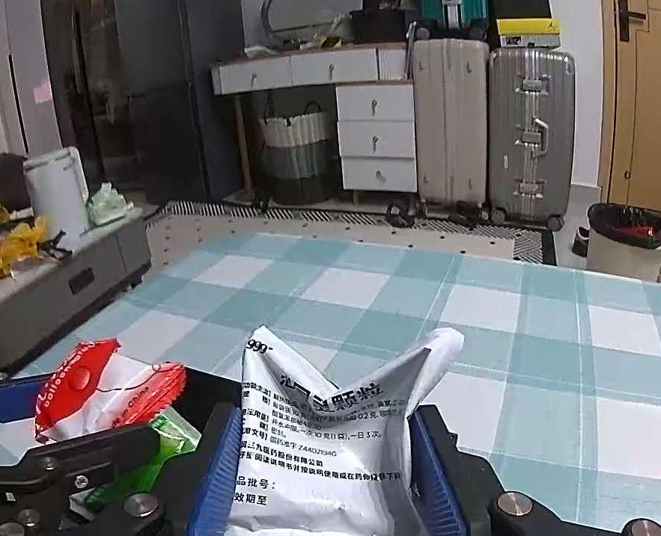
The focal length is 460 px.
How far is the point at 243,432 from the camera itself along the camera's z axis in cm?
12.1

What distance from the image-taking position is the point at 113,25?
2172 millimetres

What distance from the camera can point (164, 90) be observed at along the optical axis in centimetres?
217.6

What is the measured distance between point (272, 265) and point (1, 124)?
3494mm

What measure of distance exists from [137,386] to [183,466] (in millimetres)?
86

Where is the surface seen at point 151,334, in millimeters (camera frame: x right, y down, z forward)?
(-180, 65, 436)

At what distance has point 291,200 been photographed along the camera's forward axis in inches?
86.86

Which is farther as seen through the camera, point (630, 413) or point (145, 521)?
point (630, 413)

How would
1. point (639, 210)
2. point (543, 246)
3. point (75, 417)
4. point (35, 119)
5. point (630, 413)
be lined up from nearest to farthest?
1. point (75, 417)
2. point (630, 413)
3. point (639, 210)
4. point (543, 246)
5. point (35, 119)

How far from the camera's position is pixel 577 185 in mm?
2065

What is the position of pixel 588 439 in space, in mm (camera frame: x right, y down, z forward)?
(182, 117, 270)

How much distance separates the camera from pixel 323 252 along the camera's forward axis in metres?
0.588

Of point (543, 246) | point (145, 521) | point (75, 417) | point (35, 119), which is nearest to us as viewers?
point (145, 521)

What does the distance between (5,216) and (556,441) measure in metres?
1.231

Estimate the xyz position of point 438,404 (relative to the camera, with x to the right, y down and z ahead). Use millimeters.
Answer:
(80, 100, 321)

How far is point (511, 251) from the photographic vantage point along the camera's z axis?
5.281ft

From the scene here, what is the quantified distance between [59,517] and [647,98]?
2.460m

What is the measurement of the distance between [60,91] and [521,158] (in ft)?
9.262

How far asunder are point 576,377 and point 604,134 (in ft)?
6.841

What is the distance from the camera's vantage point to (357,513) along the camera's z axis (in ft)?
0.345

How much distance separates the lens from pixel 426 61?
1.685 metres

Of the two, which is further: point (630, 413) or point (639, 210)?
point (639, 210)

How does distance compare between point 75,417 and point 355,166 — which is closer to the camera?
point 75,417
